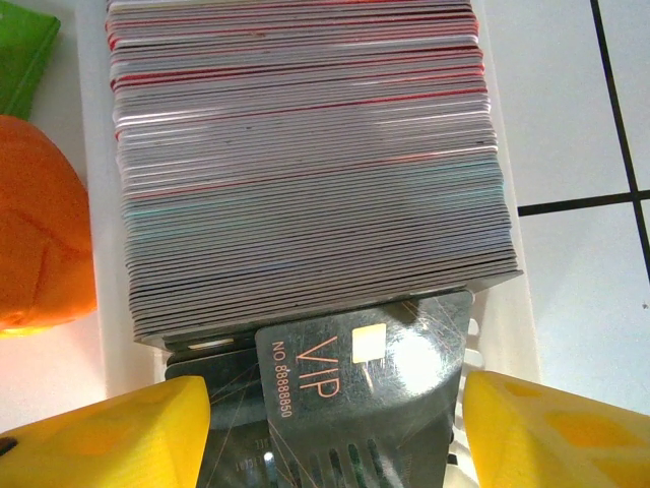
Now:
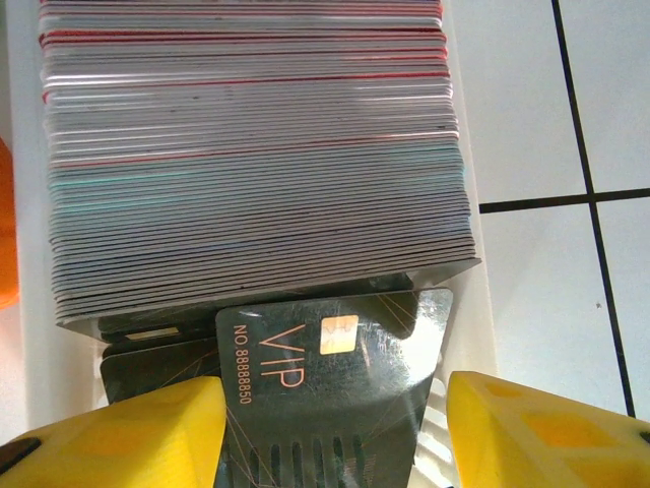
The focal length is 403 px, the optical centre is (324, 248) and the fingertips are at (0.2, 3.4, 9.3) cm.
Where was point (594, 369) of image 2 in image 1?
[640, 368]
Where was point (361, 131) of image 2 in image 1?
[401, 151]
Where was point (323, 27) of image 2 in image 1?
[363, 53]
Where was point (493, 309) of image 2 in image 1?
[534, 311]
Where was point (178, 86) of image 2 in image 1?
[232, 118]
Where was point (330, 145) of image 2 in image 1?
[372, 166]
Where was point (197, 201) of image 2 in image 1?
[251, 225]
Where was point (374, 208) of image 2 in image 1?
[416, 225]
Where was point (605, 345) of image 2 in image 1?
out of view
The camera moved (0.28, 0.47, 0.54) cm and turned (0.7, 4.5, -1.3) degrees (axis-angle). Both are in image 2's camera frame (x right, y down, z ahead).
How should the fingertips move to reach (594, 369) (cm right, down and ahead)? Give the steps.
In image 1: (640, 368)
Lens distortion: small
Corrected for the turn = (640, 368) rotated by (-0.7, -4.5, 1.3) degrees = (590, 373)
Disparity in x = 590 - 594 = -4 px, too small to triangulate
Estimated depth ≈ 16.1 cm
Right of the camera = (x - centre x) · depth / focal length = (594 - 324) · 16.1 / 403 = 10.8 cm
Down from the camera = (y - centre y) · depth / focal length = (369 - 248) · 16.1 / 403 = 4.8 cm
From the fingertips = (right, down, depth) - fingertips = (10.8, 4.8, 16.1) - (0.2, 3.4, 9.3) = (10.6, 1.4, 6.8) cm
Between the fingers? no
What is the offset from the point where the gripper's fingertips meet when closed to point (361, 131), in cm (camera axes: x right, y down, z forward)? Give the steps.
In image 1: (401, 151)
Lens distortion: small
Corrected for the turn = (401, 151) rotated by (-0.7, -4.5, 1.3) degrees = (371, 159)
Disparity in y = 159 - 131 = 28 px
Pixels from centre = 159 - 248 = -89 px
Depth = (focal length · move down - pixels from centre · move ahead) / disparity = (403 · 0.47 - (-89) · 0.54) / 28 = (189.41 - (-48.06)) / 28 = 237.47 / 28 = 8.5 cm
Right of the camera = (x - centre x) · depth / focal length = (361 - 324) · 8.5 / 403 = 0.8 cm
Down from the camera = (y - centre y) · depth / focal length = (131 - 248) · 8.5 / 403 = -2.5 cm
From the fingertips = (right, down, depth) - fingertips = (0.8, -2.5, 8.5) - (0.2, 3.4, 9.3) = (0.6, -5.9, -0.8) cm
Between the fingers? no
